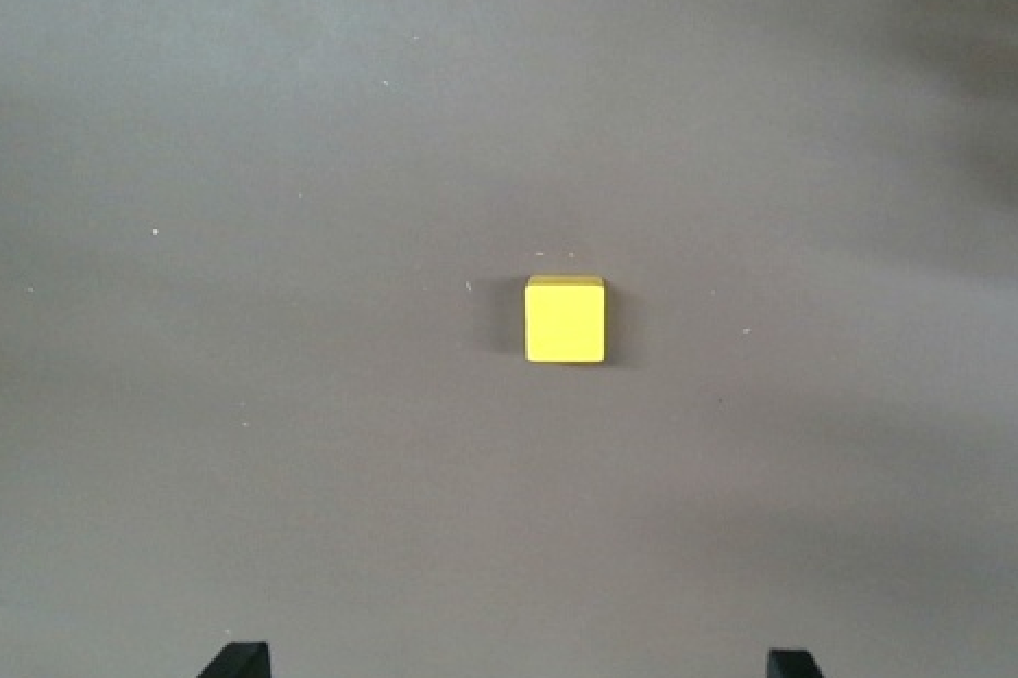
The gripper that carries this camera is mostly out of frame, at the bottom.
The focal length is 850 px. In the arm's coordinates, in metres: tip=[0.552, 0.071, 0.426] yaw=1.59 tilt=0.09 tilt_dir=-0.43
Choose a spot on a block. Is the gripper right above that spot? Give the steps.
Block: pixel (565, 306)
Where the gripper would land: (584, 338)
Offset right in the picture ≈ -0.012 m
Offset up in the picture ≈ 0.021 m
Picture right, in the arm's axes = (cos(yaw), sin(yaw)) = (cos(1.59), sin(1.59)) = (-0.019, 1.000)
Picture up, in the arm's axes = (-sin(yaw), cos(yaw)) = (-1.000, -0.019)
Move = offset right · picture right + offset up · picture up = -0.012 · (-0.019, 1.000) + 0.021 · (-1.000, -0.019) = (-0.021, -0.012) m
New position = tip + move = (0.552, 0.071) + (-0.021, -0.012) = (0.531, 0.059) m
Distance to move = √((-0.021)² + (-0.012)²) = 0.024 m
Lined up (within 0.02 m)? 0.024 ≥ 0.02, so no
